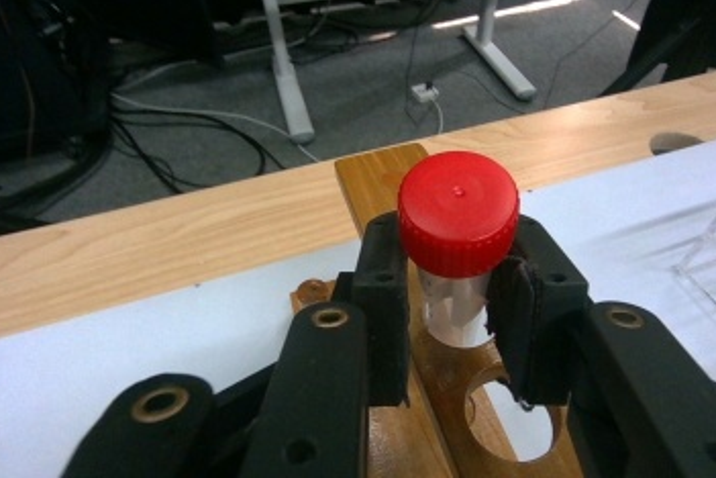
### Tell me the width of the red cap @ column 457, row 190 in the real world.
1.9 centimeters

